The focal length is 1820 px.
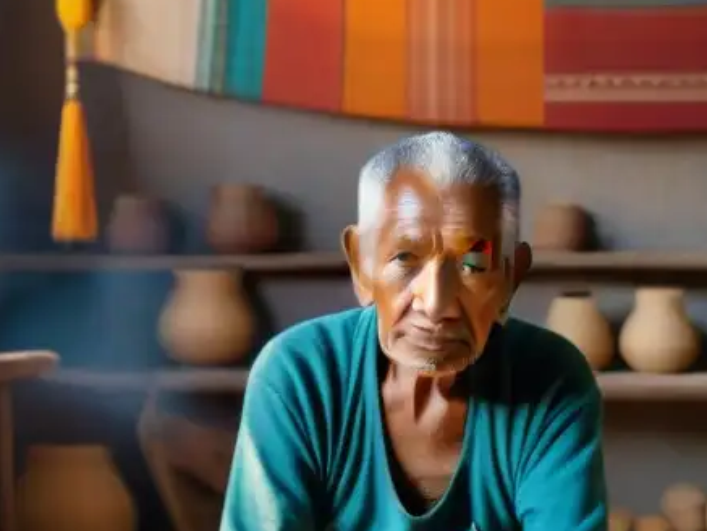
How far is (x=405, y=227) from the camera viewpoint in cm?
260

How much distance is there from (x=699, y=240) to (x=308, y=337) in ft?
10.7

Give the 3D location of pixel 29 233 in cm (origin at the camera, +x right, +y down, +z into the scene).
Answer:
(-104, -10, 589)

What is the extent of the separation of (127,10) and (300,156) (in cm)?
72

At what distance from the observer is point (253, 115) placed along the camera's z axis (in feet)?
19.3

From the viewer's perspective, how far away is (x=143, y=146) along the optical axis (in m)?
5.94

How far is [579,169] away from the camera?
5.84 metres

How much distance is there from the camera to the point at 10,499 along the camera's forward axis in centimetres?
480

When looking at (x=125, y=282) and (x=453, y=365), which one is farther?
(x=125, y=282)

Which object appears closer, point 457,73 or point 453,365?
point 453,365

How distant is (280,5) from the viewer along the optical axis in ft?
18.4

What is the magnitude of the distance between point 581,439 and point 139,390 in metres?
2.94

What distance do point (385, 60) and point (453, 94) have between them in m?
0.24

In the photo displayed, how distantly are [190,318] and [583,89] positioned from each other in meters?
1.40

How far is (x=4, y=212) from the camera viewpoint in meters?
5.82

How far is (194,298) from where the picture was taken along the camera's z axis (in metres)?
5.53

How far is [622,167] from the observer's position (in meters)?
5.83

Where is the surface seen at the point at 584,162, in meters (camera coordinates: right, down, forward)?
(0.74, -0.33, 5.84)

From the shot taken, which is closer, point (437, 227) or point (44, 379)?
point (437, 227)

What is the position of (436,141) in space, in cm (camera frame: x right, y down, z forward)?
(12, -18, 264)

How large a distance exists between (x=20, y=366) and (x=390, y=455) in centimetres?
220
